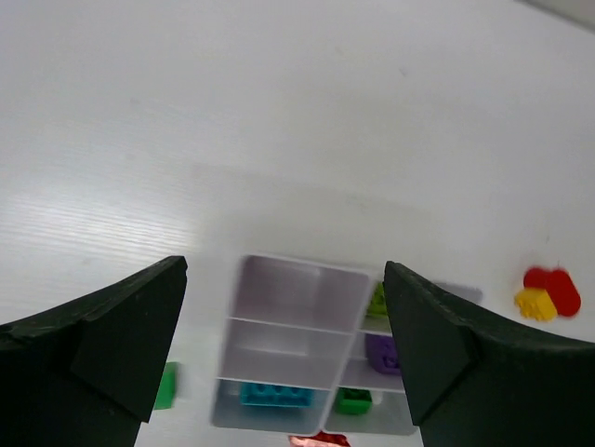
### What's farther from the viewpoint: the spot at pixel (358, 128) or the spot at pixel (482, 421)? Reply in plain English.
For the spot at pixel (358, 128) versus the spot at pixel (482, 421), the deeper object is the spot at pixel (358, 128).

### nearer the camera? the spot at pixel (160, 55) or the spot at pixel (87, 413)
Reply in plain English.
For the spot at pixel (160, 55) versus the spot at pixel (87, 413), closer to the camera is the spot at pixel (87, 413).

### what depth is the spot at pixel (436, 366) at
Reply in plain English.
The spot at pixel (436, 366) has a depth from the camera of 0.093 metres.

